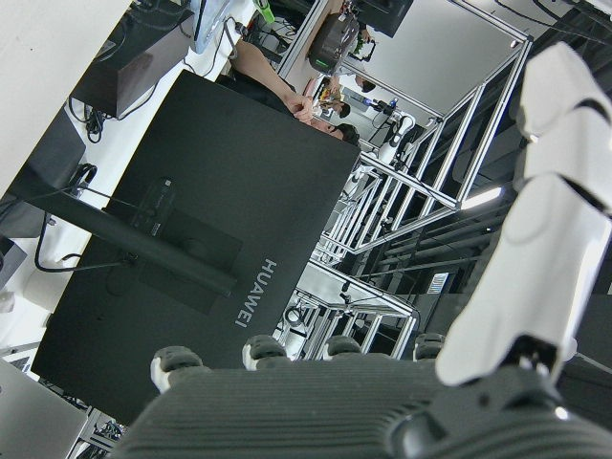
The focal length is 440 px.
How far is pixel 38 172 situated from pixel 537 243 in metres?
0.637

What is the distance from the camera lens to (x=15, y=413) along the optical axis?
2.394ft

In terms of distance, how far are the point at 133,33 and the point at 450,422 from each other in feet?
2.183

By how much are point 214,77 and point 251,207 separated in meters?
0.682

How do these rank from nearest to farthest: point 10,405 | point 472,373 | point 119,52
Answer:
1. point 472,373
2. point 119,52
3. point 10,405

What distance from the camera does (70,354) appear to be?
66.6cm

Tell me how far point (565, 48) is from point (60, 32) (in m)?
0.465

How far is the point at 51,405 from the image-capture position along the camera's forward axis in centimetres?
73.2

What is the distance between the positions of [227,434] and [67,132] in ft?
2.069

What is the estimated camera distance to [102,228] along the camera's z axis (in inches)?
22.51

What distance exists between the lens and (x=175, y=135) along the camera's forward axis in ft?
2.257

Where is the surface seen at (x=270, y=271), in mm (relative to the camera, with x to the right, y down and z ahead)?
(-55, 57, 662)

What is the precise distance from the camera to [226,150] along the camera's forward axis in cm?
68.1

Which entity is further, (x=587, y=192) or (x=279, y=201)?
(x=279, y=201)

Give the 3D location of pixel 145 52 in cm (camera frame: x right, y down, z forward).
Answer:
(-22.7, -25.4, 62.3)

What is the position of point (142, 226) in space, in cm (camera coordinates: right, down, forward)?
(-24.9, -1.0, 67.2)

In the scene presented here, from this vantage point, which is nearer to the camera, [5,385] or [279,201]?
[279,201]

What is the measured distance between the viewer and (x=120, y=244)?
57.7cm

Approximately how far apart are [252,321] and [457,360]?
0.590 m

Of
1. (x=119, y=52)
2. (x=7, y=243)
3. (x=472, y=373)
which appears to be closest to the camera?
(x=472, y=373)

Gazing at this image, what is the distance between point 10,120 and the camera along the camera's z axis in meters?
0.424

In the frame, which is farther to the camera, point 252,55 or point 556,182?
point 252,55

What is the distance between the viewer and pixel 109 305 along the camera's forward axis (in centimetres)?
66.5
